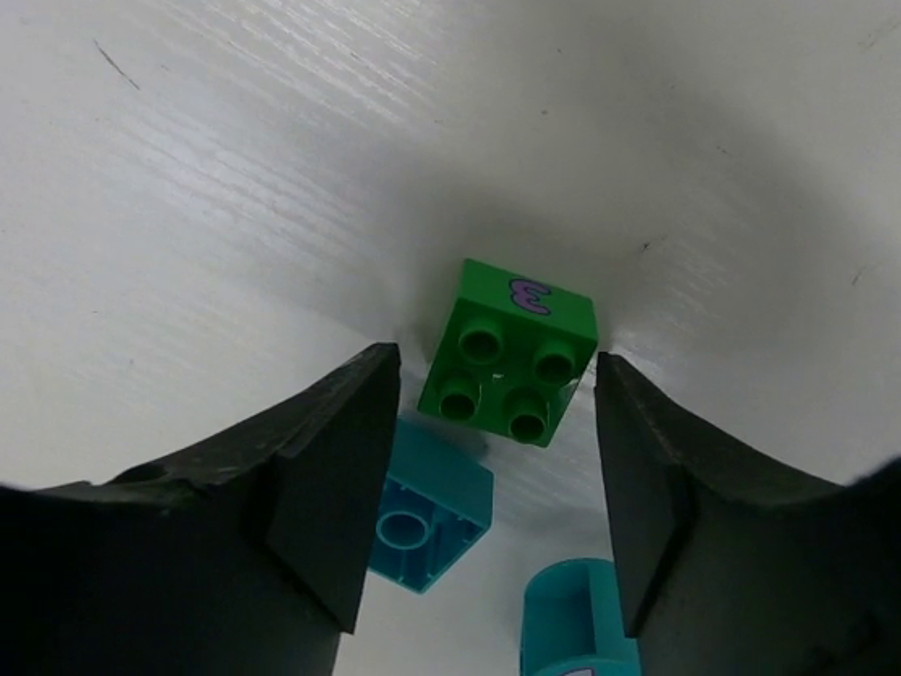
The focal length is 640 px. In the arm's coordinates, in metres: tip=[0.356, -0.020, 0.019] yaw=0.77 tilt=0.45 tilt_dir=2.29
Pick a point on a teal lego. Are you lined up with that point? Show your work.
Teal lego: at (427, 506)
Going straight down, the gripper lands at: (492, 364)
Offset right in the picture ≈ -0.016 m
Offset up in the picture ≈ -0.035 m
Picture right, in the arm's axes = (cos(yaw), sin(yaw)) = (cos(0.77), sin(0.77)) = (0.718, 0.696)
Picture up, in the arm's axes = (-sin(yaw), cos(yaw)) = (-0.696, 0.718)
Move = offset right * picture right + offset up * picture up = -0.016 * (0.718, 0.696) + (-0.035) * (-0.696, 0.718) = (0.013, -0.036) m
Target = tip + move = (0.356, -0.020) + (0.013, -0.036) = (0.369, -0.056) m
Length of the move = sqrt(0.013^2 + (-0.036)^2) = 0.038 m
Lined up (within 0.02 m)? 0.038 >= 0.02, so no
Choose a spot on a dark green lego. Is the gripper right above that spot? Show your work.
Dark green lego: at (508, 354)
Going straight down, the gripper lands at: (492, 364)
Offset right in the picture ≈ 0.004 m
Offset up in the picture ≈ 0.010 m
Picture right, in the arm's axes = (cos(yaw), sin(yaw)) = (cos(0.77), sin(0.77)) = (0.718, 0.696)
Picture up, in the arm's axes = (-sin(yaw), cos(yaw)) = (-0.696, 0.718)
Move = offset right * picture right + offset up * picture up = 0.004 * (0.718, 0.696) + 0.010 * (-0.696, 0.718) = (-0.004, 0.010) m
Target = tip + move = (0.356, -0.020) + (-0.004, 0.010) = (0.352, -0.010) m
Length of the move = sqrt((-0.004)^2 + 0.010^2) = 0.011 m
Lined up (within 0.02 m)? 0.011 < 0.02, so yes
